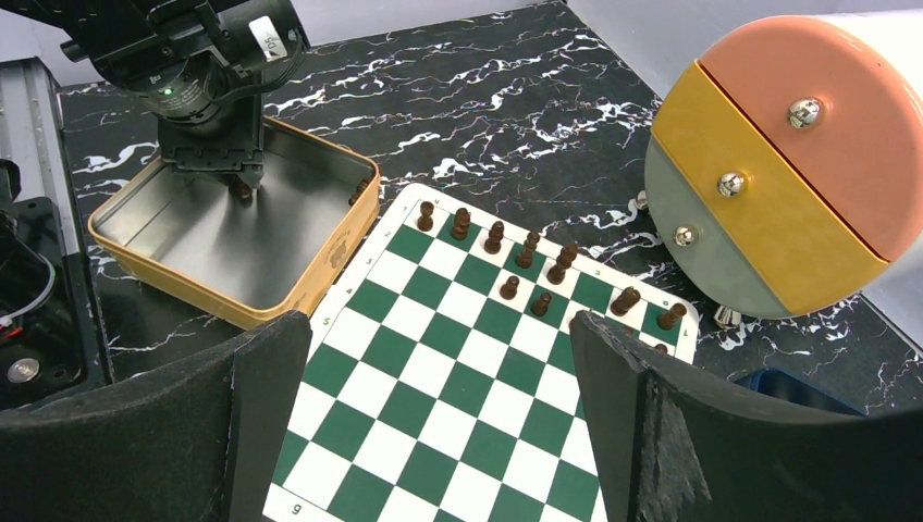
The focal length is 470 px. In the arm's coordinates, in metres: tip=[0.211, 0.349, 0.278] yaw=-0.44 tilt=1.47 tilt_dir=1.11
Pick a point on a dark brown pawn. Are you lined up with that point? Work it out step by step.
Dark brown pawn: at (629, 298)
Where the gripper would land, going straight down: (409, 477)
Error right in the image ~ 0.196 m
Error up in the image ~ 0.150 m
Image right, in the arm's axes = (cos(yaw), sin(yaw)) = (cos(-0.44), sin(-0.44)) = (0.905, -0.426)
Image up, in the arm's axes = (-sin(yaw), cos(yaw)) = (0.426, 0.905)
Move = error right * image right + error up * image up = 0.196 * (0.905, -0.426) + 0.150 * (0.426, 0.905) = (0.241, 0.052) m
Goal = tip + move = (0.211, 0.349) + (0.241, 0.052) = (0.452, 0.401) m
Length of the move = sqrt(0.241**2 + 0.052**2) = 0.247 m
Lined up (within 0.02 m)? 0.247 >= 0.02, so no
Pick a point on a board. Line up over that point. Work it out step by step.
Board: at (437, 434)
Where the gripper would land, going straight down: (409, 477)
Error right in the image ~ 0.020 m
Error up in the image ~ 0.032 m
Image right, in the arm's axes = (cos(yaw), sin(yaw)) = (cos(-0.44), sin(-0.44)) = (0.905, -0.426)
Image up, in the arm's axes = (-sin(yaw), cos(yaw)) = (0.426, 0.905)
Move = error right * image right + error up * image up = 0.020 * (0.905, -0.426) + 0.032 * (0.426, 0.905) = (0.032, 0.020) m
Goal = tip + move = (0.211, 0.349) + (0.032, 0.020) = (0.243, 0.369) m
Length of the move = sqrt(0.032**2 + 0.020**2) = 0.038 m
Lined up to begin with (within 0.02 m)? 0.038 >= 0.02, so no
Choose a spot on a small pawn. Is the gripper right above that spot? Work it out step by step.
Small pawn: at (540, 307)
Where the gripper would land, going straight down: (409, 477)
Error right in the image ~ 0.115 m
Error up in the image ~ 0.146 m
Image right, in the arm's axes = (cos(yaw), sin(yaw)) = (cos(-0.44), sin(-0.44)) = (0.905, -0.426)
Image up, in the arm's axes = (-sin(yaw), cos(yaw)) = (0.426, 0.905)
Move = error right * image right + error up * image up = 0.115 * (0.905, -0.426) + 0.146 * (0.426, 0.905) = (0.166, 0.083) m
Goal = tip + move = (0.211, 0.349) + (0.166, 0.083) = (0.377, 0.432) m
Length of the move = sqrt(0.166**2 + 0.083**2) = 0.186 m
Lined up (within 0.02 m)? 0.186 >= 0.02, so no
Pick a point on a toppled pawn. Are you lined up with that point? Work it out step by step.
Toppled pawn: at (425, 222)
Where the gripper would land, going straight down: (409, 477)
Error right in the image ~ 0.004 m
Error up in the image ~ 0.235 m
Image right, in the arm's axes = (cos(yaw), sin(yaw)) = (cos(-0.44), sin(-0.44)) = (0.905, -0.426)
Image up, in the arm's axes = (-sin(yaw), cos(yaw)) = (0.426, 0.905)
Move = error right * image right + error up * image up = 0.004 * (0.905, -0.426) + 0.235 * (0.426, 0.905) = (0.104, 0.211) m
Goal = tip + move = (0.211, 0.349) + (0.104, 0.211) = (0.315, 0.560) m
Length of the move = sqrt(0.104**2 + 0.211**2) = 0.235 m
Lined up (within 0.02 m)? 0.235 >= 0.02, so no
